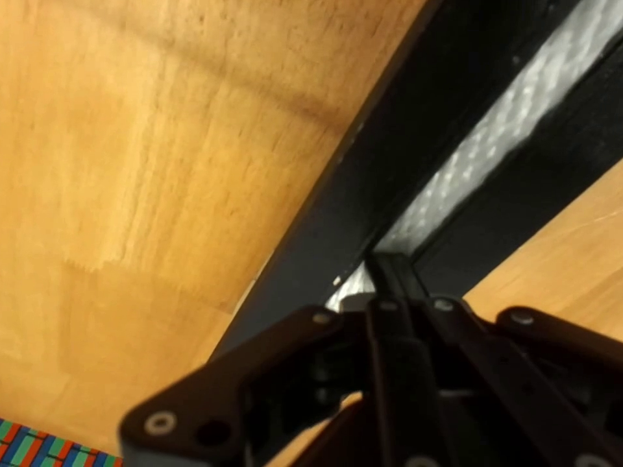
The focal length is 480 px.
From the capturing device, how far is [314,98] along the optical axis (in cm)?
19.2

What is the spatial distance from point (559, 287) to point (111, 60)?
0.761ft

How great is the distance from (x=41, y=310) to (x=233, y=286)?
5.77 inches

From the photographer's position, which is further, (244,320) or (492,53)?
(244,320)

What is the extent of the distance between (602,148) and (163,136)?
6.67 inches

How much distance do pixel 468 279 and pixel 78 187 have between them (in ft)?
0.633

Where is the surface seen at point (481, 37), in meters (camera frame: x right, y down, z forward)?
(0.041, -0.048, 0.117)

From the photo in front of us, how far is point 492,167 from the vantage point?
0.459 ft

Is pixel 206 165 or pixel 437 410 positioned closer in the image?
pixel 437 410

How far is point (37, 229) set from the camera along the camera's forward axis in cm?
26.8

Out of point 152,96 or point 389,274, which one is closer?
point 389,274

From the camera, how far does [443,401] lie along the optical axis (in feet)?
0.301

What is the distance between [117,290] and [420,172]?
0.222 meters

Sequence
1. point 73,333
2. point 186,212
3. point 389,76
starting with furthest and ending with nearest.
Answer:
point 73,333 → point 186,212 → point 389,76

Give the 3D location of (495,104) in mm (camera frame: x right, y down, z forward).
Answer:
(49, -34, 127)

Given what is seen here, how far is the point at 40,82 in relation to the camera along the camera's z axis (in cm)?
20.5

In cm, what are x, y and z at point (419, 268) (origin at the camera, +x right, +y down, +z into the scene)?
(3.8, 1.3, 16.9)

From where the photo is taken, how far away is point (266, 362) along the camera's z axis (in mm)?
101

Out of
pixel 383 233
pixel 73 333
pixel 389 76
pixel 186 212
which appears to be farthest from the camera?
pixel 73 333

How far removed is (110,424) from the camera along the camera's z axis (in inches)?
16.80

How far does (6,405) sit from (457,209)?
460 millimetres

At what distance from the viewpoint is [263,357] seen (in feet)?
0.339

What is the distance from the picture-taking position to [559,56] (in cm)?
11.6
